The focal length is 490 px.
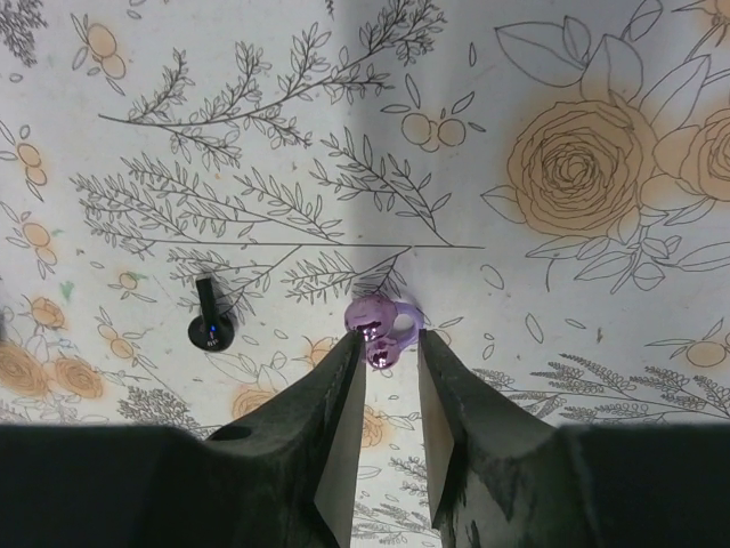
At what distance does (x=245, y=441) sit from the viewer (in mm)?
69

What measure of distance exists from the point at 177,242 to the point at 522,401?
14.6 centimetres

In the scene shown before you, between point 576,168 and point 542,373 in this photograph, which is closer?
point 576,168

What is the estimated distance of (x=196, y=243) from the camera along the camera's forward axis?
19.2 cm

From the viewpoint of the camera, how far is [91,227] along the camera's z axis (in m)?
0.203

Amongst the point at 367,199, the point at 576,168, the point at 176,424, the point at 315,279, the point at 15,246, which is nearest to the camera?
the point at 576,168

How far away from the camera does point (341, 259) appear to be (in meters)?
0.177

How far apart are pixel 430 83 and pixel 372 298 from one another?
3.02 inches

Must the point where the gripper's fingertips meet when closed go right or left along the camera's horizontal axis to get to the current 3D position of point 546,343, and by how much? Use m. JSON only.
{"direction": "right", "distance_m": 0.056}

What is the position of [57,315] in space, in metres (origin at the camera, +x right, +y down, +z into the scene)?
(-0.143, 0.020, 0.237)

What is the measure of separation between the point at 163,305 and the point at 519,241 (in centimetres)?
14.9

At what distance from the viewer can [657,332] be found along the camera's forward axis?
156mm

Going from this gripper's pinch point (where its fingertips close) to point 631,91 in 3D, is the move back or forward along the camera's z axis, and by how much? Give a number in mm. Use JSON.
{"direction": "back", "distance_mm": 24}

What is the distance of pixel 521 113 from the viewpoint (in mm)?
136

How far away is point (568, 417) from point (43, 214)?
224mm

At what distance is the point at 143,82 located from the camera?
6.49 inches

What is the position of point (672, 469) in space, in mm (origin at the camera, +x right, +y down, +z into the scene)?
(20, 13, 30)

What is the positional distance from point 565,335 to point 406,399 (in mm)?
70

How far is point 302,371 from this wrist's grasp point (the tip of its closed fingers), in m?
0.074

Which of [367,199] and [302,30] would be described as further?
[367,199]

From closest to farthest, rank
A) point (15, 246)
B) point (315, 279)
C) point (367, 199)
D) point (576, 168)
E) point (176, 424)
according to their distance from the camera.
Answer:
point (576, 168) → point (367, 199) → point (315, 279) → point (15, 246) → point (176, 424)

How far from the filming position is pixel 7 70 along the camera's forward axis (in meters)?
0.177

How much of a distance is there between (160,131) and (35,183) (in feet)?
0.218

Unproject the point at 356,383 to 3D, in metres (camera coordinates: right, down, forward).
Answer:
(-0.002, 0.027, 0.120)

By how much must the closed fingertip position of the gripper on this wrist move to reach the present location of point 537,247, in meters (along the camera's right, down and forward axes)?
(0.047, -0.029, 0.005)

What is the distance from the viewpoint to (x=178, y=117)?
6.59 inches

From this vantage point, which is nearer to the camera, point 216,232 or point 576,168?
point 576,168
